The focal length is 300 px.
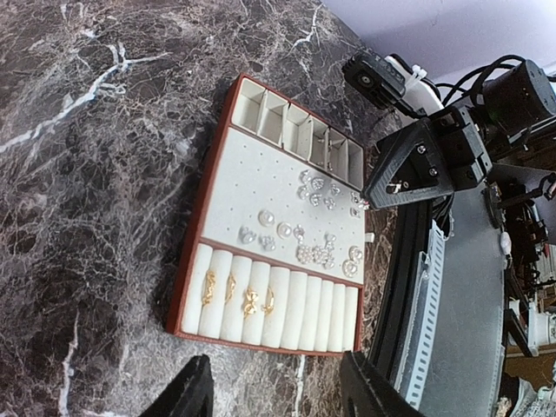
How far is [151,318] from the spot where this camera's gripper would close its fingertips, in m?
0.108

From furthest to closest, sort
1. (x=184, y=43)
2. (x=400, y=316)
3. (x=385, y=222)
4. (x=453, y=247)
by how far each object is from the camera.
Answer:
1. (x=453, y=247)
2. (x=385, y=222)
3. (x=400, y=316)
4. (x=184, y=43)

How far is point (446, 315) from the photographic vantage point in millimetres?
358

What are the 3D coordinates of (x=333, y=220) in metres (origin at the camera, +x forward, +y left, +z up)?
(0.246, -0.052, -0.009)

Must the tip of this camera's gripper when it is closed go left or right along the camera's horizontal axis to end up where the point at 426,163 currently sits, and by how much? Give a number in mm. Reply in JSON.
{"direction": "right", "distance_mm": 126}

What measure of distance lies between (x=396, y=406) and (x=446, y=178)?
21.2 centimetres

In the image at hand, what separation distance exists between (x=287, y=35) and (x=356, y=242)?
27.2cm

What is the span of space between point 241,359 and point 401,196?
169 millimetres

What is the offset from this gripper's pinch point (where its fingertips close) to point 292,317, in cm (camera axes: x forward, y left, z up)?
(10.5, -1.3, -2.1)

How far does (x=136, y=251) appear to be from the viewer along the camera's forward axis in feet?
0.574

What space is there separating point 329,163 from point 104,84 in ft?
0.681

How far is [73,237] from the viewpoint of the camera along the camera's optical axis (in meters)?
0.154

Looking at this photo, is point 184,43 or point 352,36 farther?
point 352,36

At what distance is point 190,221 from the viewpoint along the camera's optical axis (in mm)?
193

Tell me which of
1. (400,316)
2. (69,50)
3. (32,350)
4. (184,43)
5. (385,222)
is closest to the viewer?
(32,350)

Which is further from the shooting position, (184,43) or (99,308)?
(184,43)

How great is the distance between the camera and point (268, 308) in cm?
18.8

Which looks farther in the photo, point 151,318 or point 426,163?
point 426,163

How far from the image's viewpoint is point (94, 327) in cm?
14.6

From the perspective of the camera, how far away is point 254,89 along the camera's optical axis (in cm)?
25.0

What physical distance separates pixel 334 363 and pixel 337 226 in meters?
0.121

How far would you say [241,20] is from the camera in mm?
298

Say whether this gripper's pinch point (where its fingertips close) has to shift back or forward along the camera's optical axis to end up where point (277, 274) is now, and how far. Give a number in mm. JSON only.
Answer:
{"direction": "forward", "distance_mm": 109}

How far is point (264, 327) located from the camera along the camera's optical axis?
18.5 cm

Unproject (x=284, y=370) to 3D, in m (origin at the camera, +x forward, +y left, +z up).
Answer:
(0.206, -0.011, -0.123)

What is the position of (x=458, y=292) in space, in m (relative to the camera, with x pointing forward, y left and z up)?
(0.400, -0.300, -0.132)

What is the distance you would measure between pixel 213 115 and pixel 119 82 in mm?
83
